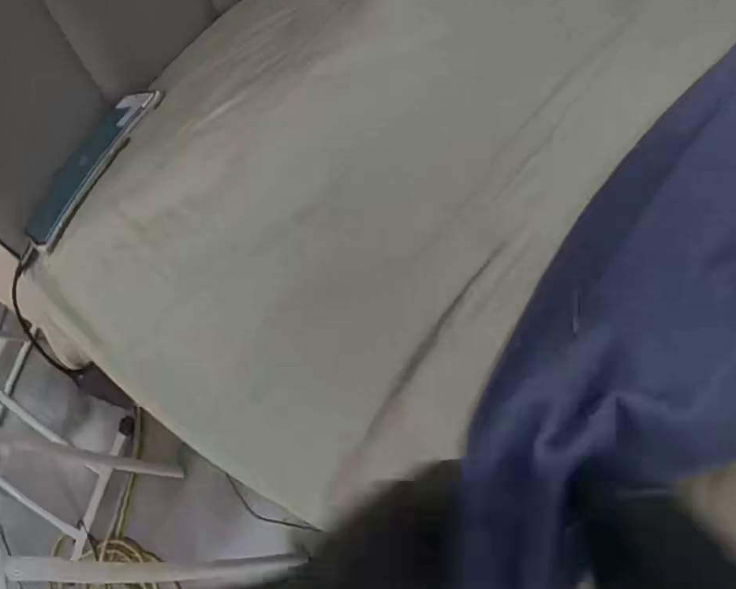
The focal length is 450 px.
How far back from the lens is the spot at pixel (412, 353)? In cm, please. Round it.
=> 16
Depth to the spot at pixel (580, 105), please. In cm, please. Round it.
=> 19
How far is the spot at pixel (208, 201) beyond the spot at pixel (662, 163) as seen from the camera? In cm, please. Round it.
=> 10
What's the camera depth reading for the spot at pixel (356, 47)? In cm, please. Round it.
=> 29
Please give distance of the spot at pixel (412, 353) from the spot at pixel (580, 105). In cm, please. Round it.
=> 15
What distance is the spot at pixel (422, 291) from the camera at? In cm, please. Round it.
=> 17
